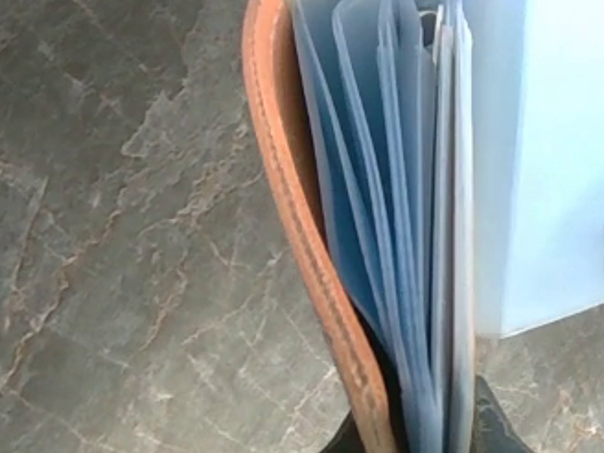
1. In this picture, how far from the camera is the spot at column 485, row 124?
A: 5 inches
B: 8 inches
A
2. What's the z-distance of the spot at column 116, row 139 from the camera?
A: 8 inches
B: 13 inches
A
3. So how far is the spot at column 376, row 317 from the spot at column 264, row 420?
A: 3 inches
B: 5 inches
B
4. Is it the case that the spot at column 553, row 214 lies farther from the camera than the spot at column 264, row 420?
A: Yes
B: No
B
5. How far is the spot at column 376, row 317 from where the picture was taken?
A: 3 inches
B: 4 inches
B
6. How far is the spot at column 553, row 214 from the spot at column 116, row 139?
A: 3 inches
B: 2 inches
C: 8 inches
D: 5 inches
D
7. From this vantage point, how far off is the spot at column 336, row 172?
A: 4 inches
B: 7 inches
A
8. Estimate the distance that separates the spot at column 365, row 100 and the spot at column 485, row 124.
A: 2 inches
B: 1 inch
B
